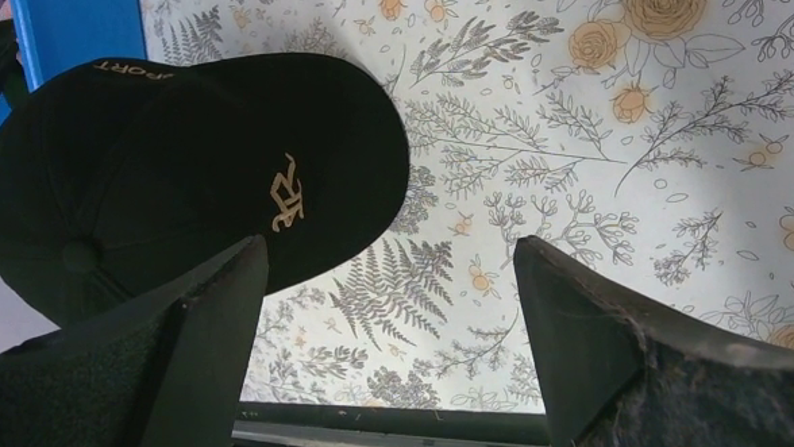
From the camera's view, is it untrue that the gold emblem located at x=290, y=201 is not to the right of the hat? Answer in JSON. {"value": "yes"}
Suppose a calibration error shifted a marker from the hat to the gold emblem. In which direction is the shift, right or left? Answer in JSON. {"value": "right"}
